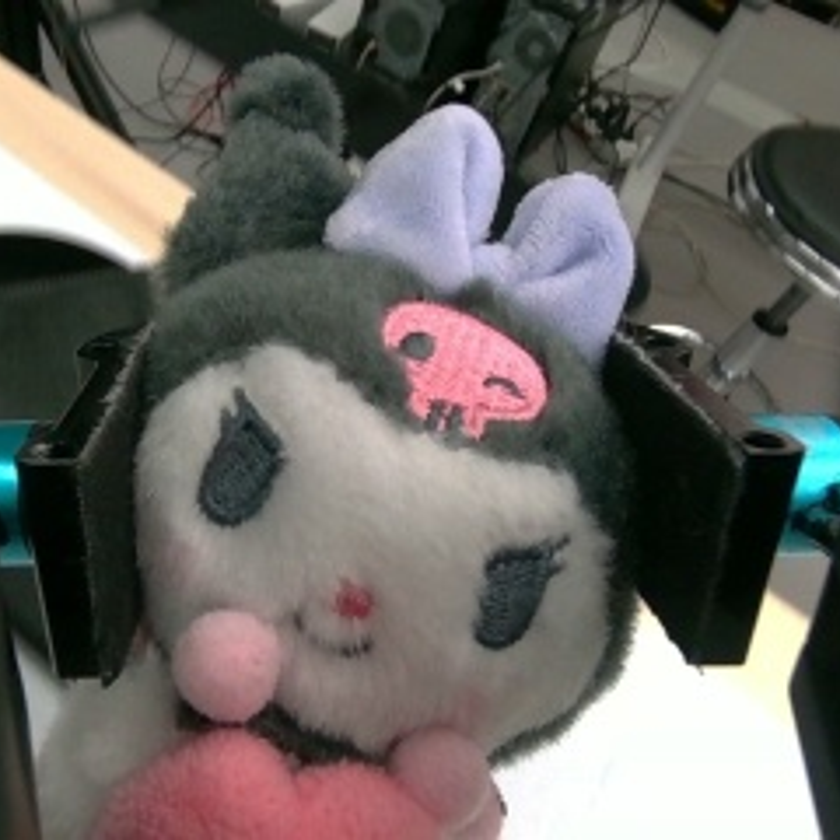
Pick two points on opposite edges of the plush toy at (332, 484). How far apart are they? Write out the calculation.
True span ≈ 5.9 cm
Opposite edges: (142, 439), (622, 555)
Span in the image = √((622 − 142)² + (555 − 439)²) = 494 px
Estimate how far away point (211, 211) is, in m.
0.105
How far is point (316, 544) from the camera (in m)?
0.082
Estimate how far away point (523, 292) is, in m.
0.096
